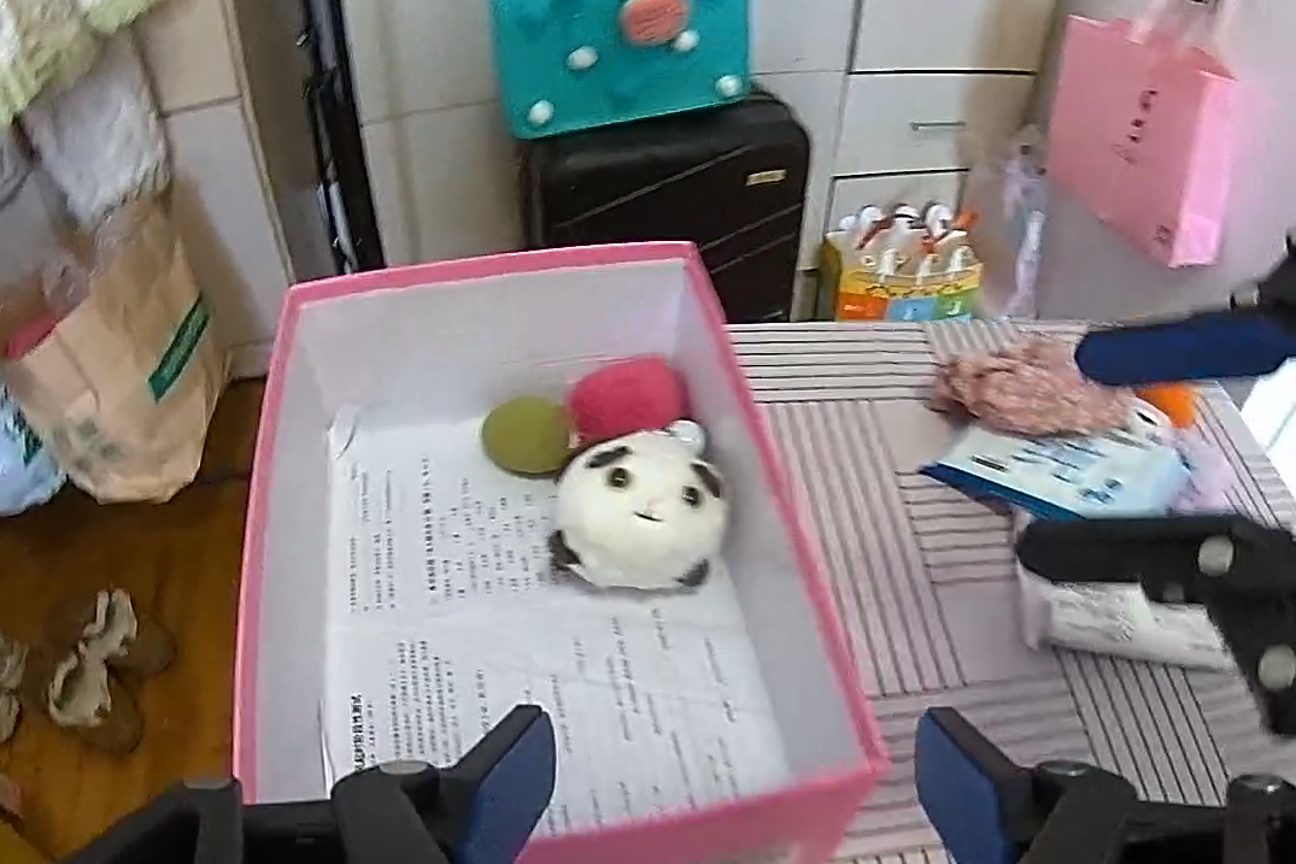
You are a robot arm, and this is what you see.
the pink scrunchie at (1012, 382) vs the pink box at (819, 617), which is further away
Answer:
The pink scrunchie
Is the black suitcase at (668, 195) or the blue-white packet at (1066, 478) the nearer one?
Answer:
The blue-white packet
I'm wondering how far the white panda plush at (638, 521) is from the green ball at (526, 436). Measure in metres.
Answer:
0.110 m
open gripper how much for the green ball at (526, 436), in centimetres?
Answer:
4.8 cm
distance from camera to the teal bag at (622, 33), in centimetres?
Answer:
88.4 cm
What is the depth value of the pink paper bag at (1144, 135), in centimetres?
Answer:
98.2 cm
